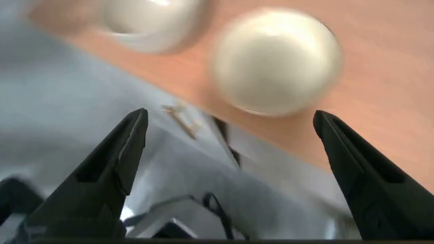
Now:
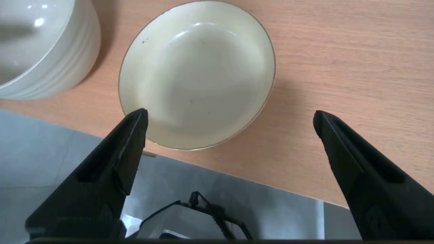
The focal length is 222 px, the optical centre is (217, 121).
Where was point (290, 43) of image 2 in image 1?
[351, 59]
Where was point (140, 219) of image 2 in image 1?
[149, 205]
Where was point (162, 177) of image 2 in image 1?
[181, 170]
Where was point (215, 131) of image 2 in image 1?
[277, 110]
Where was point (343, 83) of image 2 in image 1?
[390, 97]
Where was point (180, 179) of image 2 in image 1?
[196, 176]
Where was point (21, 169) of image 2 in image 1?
[77, 121]
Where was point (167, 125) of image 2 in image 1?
[237, 98]
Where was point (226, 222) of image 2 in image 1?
[231, 227]
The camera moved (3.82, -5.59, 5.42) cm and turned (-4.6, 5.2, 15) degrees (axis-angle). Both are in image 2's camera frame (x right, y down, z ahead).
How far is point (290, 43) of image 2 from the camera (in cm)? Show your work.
In image 1: (351, 59)
Lens distortion: small
Without the rotation = (351, 59) rotated by (4.6, -5.2, -15) degrees = (307, 13)
Shift in y = 13 - 43 = -30 px
Pixels from centre = 13 - 121 = -108 px
Depth = (focal length * move down - pixels from centre * move ahead) / shift = (222 * (-5.59) - (-108) * 5.42) / (-30) = (-1240.98 - (-585.36)) / (-30) = -655.62 / (-30) = 21.9 cm
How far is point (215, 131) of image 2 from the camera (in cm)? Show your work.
In image 1: (277, 110)
Lens distortion: small
Without the rotation = (277, 110) rotated by (4.6, -5.2, -15) degrees = (249, 80)
Shift in y = 80 - 131 = -51 px
Pixels from centre = 80 - 121 = -41 px
Depth = (focal length * move down - pixels from centre * move ahead) / shift = (222 * (-5.59) - (-41) * 5.42) / (-51) = (-1240.98 - (-222.22)) / (-51) = -1018.76 / (-51) = 20.0 cm
